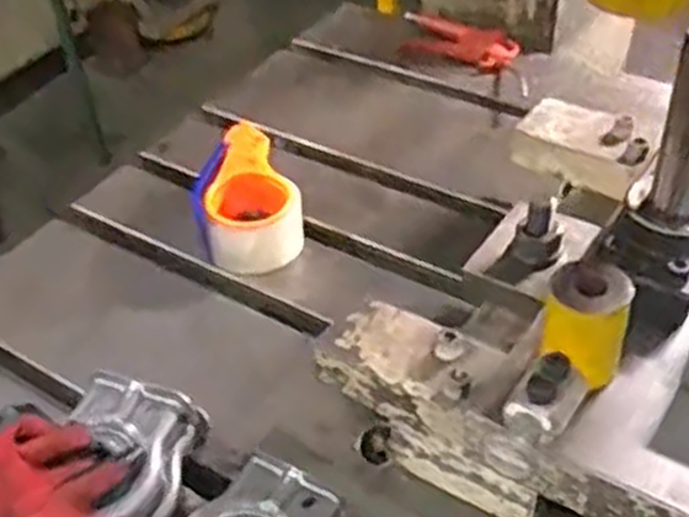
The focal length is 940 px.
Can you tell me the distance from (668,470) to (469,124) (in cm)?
56.2

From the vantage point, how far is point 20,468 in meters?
0.616

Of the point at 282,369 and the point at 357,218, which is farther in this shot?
the point at 357,218

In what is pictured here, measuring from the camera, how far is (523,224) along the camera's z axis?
0.760m

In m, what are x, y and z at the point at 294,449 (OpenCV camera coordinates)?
(-0.040, 0.151, 0.735)

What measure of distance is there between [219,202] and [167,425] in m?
0.274

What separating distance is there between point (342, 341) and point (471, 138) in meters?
0.422

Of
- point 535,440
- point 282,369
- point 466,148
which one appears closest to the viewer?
point 535,440

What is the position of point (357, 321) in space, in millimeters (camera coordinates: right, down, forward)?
(9, 47, 695)

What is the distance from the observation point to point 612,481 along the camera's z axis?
0.568 meters

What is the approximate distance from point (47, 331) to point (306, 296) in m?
0.232

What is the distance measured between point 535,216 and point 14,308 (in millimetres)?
460

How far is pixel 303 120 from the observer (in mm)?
1173

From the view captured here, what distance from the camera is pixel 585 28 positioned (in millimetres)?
1165

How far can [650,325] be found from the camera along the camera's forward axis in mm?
667

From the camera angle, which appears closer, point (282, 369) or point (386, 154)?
point (282, 369)

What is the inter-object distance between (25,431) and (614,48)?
0.858 m

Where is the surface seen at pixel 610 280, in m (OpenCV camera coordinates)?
(0.163, 0.013, 0.584)

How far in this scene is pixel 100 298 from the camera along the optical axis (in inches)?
32.81

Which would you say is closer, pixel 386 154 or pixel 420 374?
pixel 420 374

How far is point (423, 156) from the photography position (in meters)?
1.013

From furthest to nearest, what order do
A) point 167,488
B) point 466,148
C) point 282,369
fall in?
point 466,148 → point 282,369 → point 167,488

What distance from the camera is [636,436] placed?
1.950 feet
